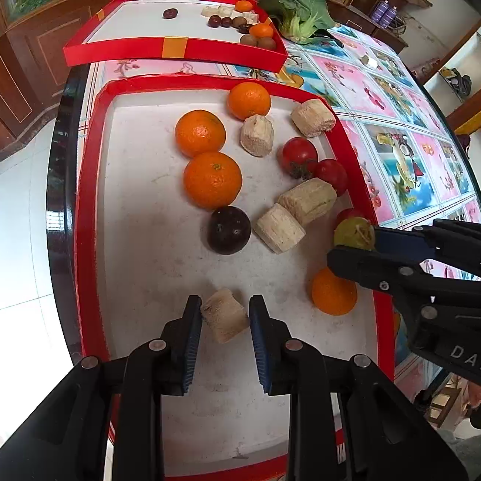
> Looking from the bottom of the picture upward, is the orange seen at 199,131 seen later than the green fruit seen at 356,232?
A) no
B) yes
B)
> Looking from the camera, should the label 'the dark fruit seen at 228,228 is on the right of the green fruit seen at 356,232' be rejected?
A) yes
B) no
A)
> Turn the picture upside down. Is the green fruit seen at 356,232 now to the right or left of the dark fruit seen at 228,228?
A) right
B) left
B)
> Sliding a ruler held flat across the picture from its bottom edge upward, which of the orange seen at 199,131 or the dark fruit seen at 228,228 does the ruler reach first?
A) the dark fruit
B) the orange
A)
